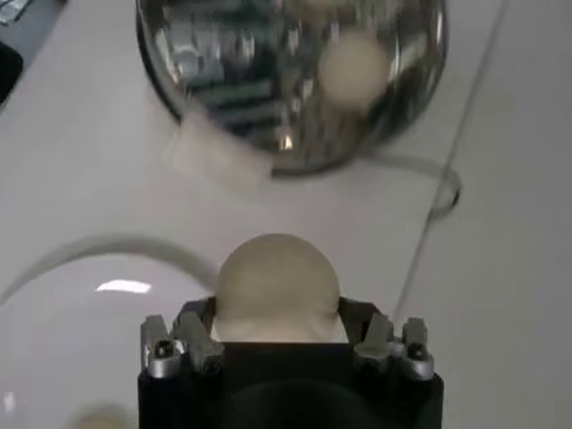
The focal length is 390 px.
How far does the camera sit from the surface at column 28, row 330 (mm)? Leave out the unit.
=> 414
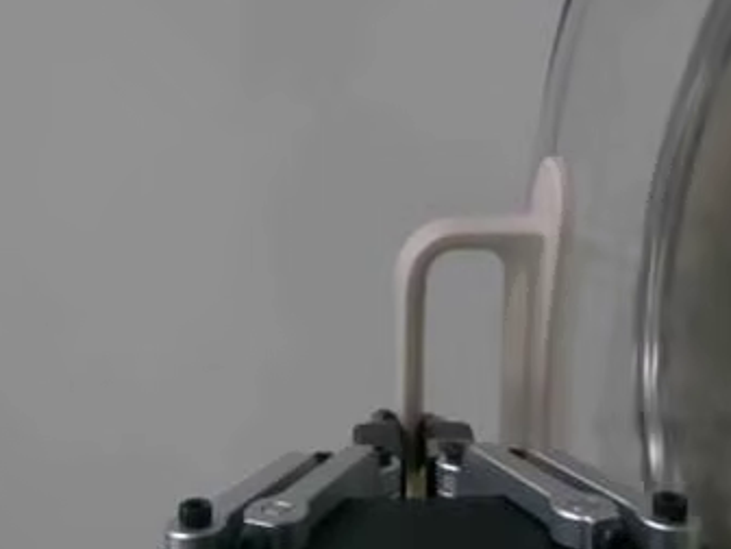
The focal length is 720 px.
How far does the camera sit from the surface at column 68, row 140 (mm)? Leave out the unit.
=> 586
